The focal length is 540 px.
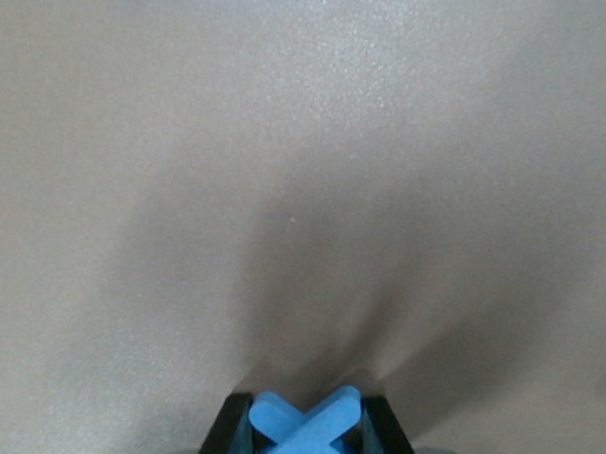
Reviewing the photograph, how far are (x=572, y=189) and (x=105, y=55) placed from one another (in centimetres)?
12.7

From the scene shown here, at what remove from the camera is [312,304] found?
14.8 cm

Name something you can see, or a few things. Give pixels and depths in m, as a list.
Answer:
- blue cross [305,436]: 0.144 m

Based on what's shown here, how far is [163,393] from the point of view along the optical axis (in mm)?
158

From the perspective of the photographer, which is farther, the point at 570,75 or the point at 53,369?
the point at 53,369

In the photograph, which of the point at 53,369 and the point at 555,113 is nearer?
the point at 555,113

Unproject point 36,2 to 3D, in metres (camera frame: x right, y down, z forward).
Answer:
(-0.069, -0.059, 0.144)

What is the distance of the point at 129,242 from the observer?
0.152 metres

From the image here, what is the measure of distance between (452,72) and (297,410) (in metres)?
0.101

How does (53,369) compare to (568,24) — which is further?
(53,369)

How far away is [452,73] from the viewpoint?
0.133 meters

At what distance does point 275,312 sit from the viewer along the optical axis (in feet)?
0.492

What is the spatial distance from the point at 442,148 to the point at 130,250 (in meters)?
0.090

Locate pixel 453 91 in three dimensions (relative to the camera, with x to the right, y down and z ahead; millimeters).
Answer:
(38, -35, 134)

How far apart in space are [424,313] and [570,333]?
4.0cm

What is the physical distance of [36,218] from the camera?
0.506 feet

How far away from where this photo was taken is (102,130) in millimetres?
148

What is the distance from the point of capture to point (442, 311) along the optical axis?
0.144m
